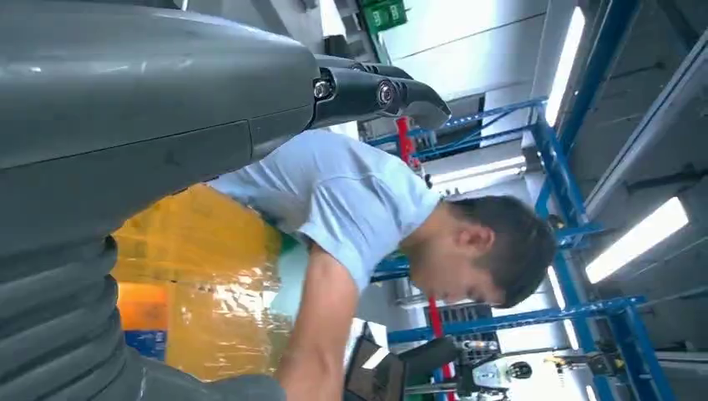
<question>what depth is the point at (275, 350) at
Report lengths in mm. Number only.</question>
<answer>575</answer>
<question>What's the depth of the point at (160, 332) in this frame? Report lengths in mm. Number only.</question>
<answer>358</answer>
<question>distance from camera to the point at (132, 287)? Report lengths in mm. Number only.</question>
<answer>334</answer>
